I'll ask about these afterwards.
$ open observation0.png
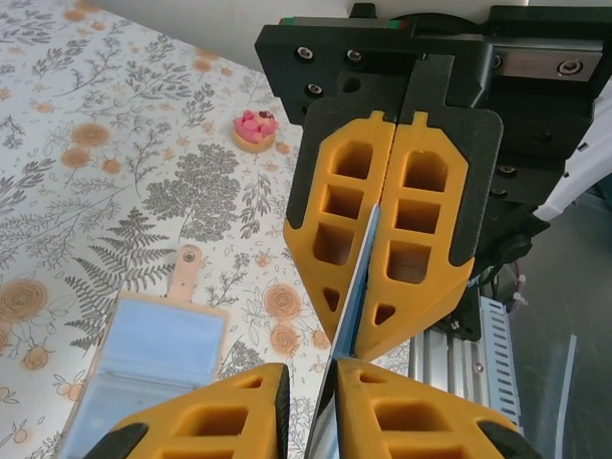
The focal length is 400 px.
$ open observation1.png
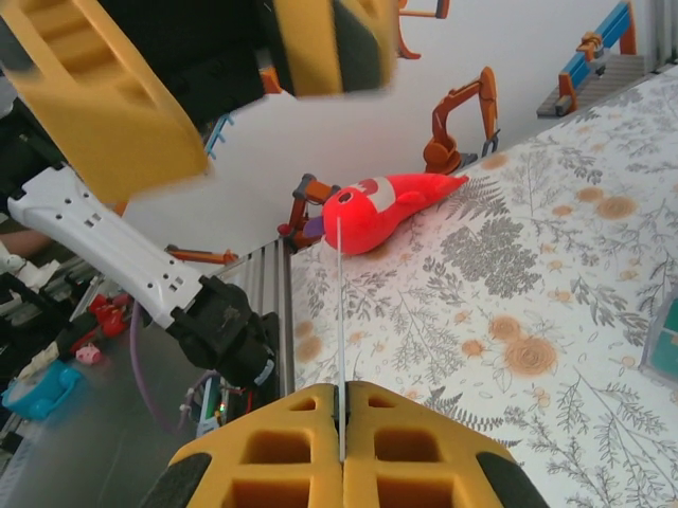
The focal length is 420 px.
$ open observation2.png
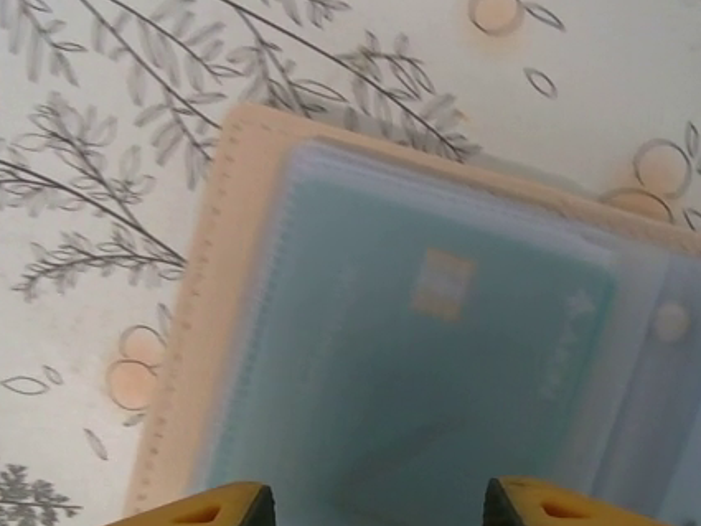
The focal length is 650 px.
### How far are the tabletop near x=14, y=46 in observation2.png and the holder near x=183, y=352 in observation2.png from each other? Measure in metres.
0.066 metres.

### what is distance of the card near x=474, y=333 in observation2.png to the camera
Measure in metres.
0.108 metres.

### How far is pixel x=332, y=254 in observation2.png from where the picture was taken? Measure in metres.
0.111 metres.

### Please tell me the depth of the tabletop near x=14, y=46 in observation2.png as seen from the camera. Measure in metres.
0.125 metres.

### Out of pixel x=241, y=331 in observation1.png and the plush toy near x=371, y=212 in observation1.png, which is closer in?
Pixel x=241, y=331 in observation1.png.

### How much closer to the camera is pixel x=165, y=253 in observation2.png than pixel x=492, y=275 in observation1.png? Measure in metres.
0.370 metres.

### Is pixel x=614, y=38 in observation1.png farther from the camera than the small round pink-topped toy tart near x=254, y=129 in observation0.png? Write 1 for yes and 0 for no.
1

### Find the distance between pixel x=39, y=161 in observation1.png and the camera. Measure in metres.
0.403 metres.

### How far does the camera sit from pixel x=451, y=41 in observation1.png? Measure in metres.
0.655 metres.

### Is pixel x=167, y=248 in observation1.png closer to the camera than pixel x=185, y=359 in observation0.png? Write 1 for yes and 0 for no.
0

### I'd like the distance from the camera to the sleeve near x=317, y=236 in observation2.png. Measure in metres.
0.112 metres.

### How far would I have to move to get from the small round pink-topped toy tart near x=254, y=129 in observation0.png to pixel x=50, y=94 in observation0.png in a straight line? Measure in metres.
0.256 metres.

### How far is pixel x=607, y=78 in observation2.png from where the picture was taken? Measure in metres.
0.109 metres.

